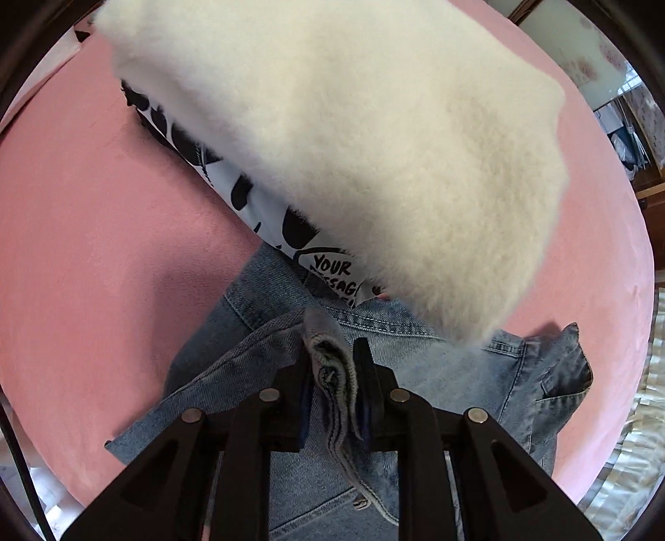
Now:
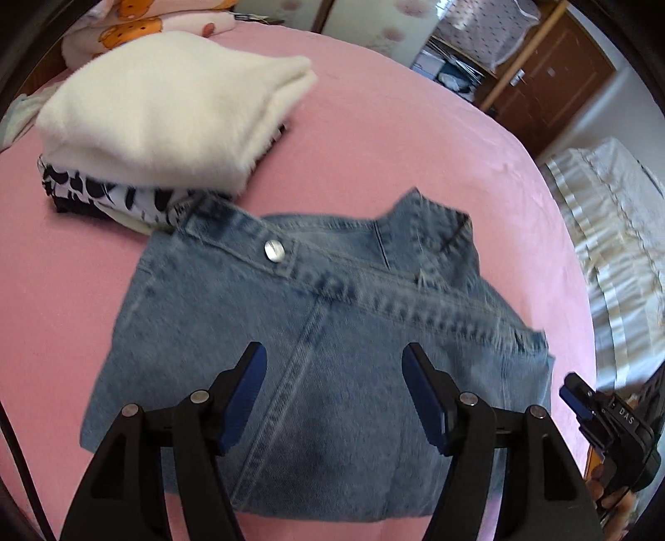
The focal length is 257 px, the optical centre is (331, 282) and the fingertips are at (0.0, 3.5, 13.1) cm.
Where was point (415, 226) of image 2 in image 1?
[550, 367]
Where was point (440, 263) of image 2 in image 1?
[541, 408]
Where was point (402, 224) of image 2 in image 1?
[543, 366]
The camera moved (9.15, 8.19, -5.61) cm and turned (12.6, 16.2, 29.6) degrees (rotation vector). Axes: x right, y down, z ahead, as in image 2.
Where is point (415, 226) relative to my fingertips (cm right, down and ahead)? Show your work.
Same point in image 1: (550, 367)
Lens distortion: large, but it has little effect on this depth
Corrected for the turn = (550, 367) rotated by (-12.6, -16.2, -29.6) degrees = (479, 320)
Disparity in y = 320 - 226 = 94 px
Pixels from centre = 320 - 282 = 38 px
Depth = (focal length * move down - pixels from centre * move ahead) / disparity = (257 * 8.19 - 38 * (-5.61)) / 94 = (2104.83 - (-213.18)) / 94 = 2318.01 / 94 = 24.7 cm
Right of the camera: about 8.6 cm
Down from the camera: about -5.6 cm
From the fingertips = (right, down, depth) - fingertips = (8.6, -5.6, 24.7) - (0.0, 3.5, 13.1) = (8.6, -9.1, 11.6) cm
Between the fingers? no
